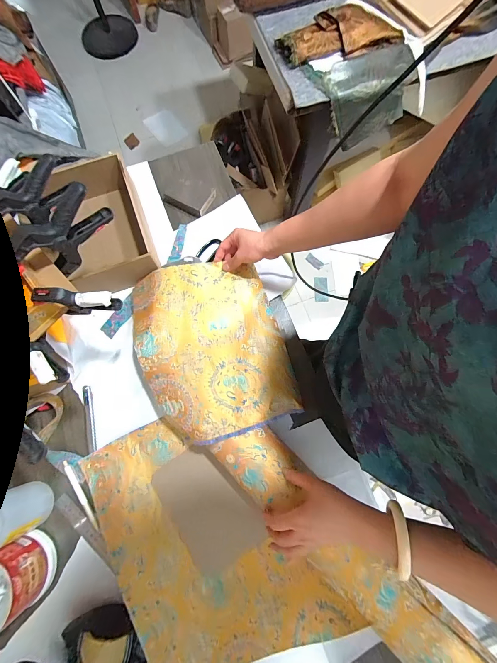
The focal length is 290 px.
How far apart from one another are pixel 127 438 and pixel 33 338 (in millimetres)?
247

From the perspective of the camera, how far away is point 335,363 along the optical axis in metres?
0.362

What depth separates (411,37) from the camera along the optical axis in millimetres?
781

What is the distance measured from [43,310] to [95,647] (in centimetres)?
48.3

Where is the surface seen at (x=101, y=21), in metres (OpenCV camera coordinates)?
(-0.954, -2.011, 1.862)

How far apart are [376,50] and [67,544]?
1.331 meters

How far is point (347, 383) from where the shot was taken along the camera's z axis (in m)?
0.348

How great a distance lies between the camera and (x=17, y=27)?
3.329 feet

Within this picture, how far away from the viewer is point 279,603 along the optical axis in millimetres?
470

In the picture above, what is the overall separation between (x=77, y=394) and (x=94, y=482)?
169 millimetres

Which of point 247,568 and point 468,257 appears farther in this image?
point 247,568

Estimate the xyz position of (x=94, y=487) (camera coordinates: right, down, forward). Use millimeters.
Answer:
(-281, 284, 524)

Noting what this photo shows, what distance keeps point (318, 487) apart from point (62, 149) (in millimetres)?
1186

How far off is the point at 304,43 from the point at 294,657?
128.6 cm

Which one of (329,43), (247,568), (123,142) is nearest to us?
(247,568)

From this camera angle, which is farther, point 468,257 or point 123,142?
point 123,142

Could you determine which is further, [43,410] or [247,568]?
[43,410]

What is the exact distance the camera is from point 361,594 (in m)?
0.420

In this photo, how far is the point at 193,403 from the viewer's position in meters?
0.487

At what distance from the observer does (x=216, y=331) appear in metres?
0.530

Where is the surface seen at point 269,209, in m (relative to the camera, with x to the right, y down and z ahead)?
(0.099, -0.585, 1.379)

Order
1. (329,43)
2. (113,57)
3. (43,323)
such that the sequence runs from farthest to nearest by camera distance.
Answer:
(113,57) → (329,43) → (43,323)

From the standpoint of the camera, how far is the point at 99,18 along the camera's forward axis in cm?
189.0
